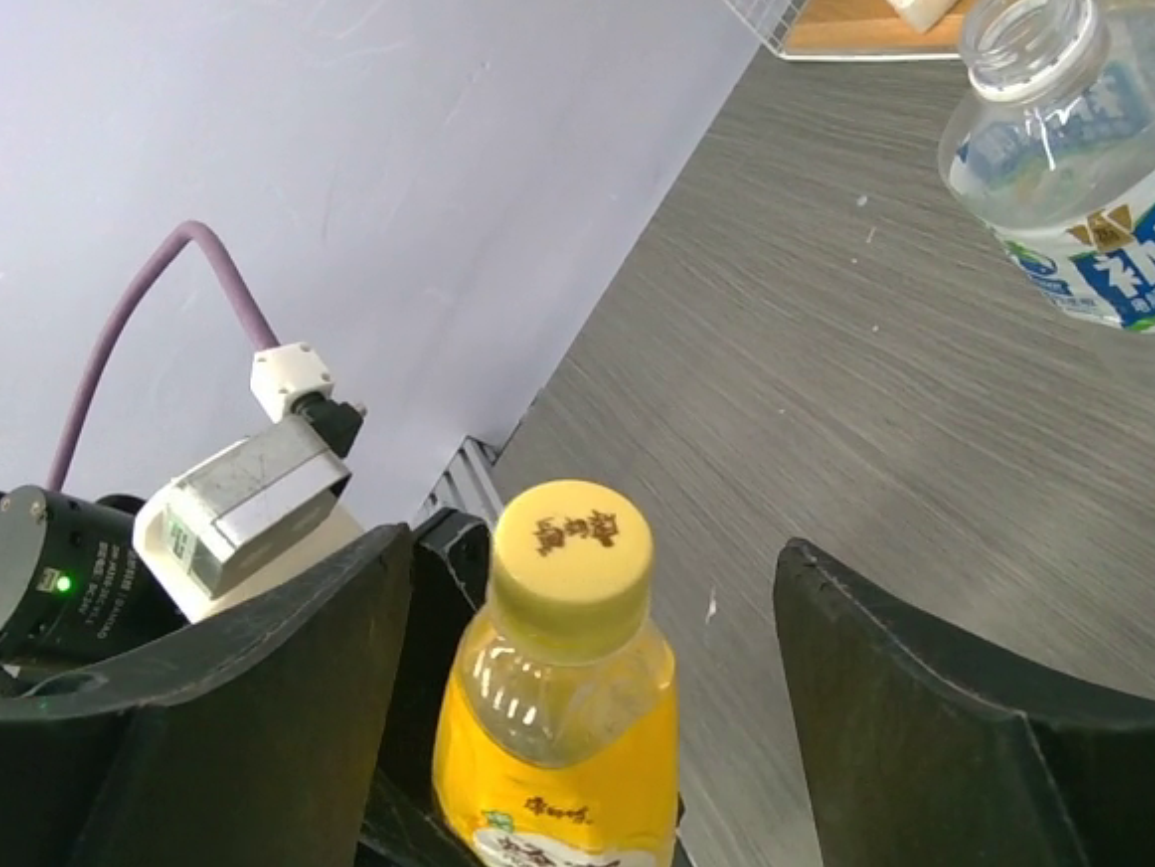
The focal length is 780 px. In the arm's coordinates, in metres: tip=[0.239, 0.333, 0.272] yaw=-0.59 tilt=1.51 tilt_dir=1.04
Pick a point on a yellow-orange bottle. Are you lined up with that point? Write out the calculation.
Yellow-orange bottle: pixel (557, 730)
Spot straight below the gripper: (588, 550)
Gap right in the picture ≈ -0.030 m
Gap up in the picture ≈ -0.025 m
Picture right, in the arm's axes = (cos(yaw), sin(yaw)) = (cos(-0.59), sin(-0.59)) = (0.831, -0.556)
Picture up, in the arm's axes = (-sin(yaw), cos(yaw)) = (0.556, 0.831)
Move = gap right * picture right + gap up * picture up = -0.030 * (0.831, -0.556) + (-0.025) * (0.556, 0.831) = (-0.039, -0.004) m
New position = tip + move = (0.239, 0.333) + (-0.039, -0.004) = (0.200, 0.329) m
Length of the move = sqrt((-0.039)^2 + (-0.004)^2) = 0.039 m
Lined up (within 0.02 m)? 0.039 >= 0.02, so no
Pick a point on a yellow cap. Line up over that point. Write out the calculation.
Yellow cap: pixel (571, 561)
Spot straight below the gripper: (588, 550)
Gap right in the picture ≈ 0.000 m
Gap up in the picture ≈ -0.004 m
Picture right, in the arm's axes = (cos(yaw), sin(yaw)) = (cos(-0.59), sin(-0.59)) = (0.831, -0.556)
Picture up, in the arm's axes = (-sin(yaw), cos(yaw)) = (0.556, 0.831)
Move = gap right * picture right + gap up * picture up = 0.000 * (0.831, -0.556) + (-0.004) * (0.556, 0.831) = (-0.002, -0.003) m
New position = tip + move = (0.239, 0.333) + (-0.002, -0.003) = (0.237, 0.330) m
Length of the move = sqrt((-0.002)^2 + (-0.003)^2) = 0.004 m
Already lined up (within 0.02 m)? 0.004 < 0.02, so yes
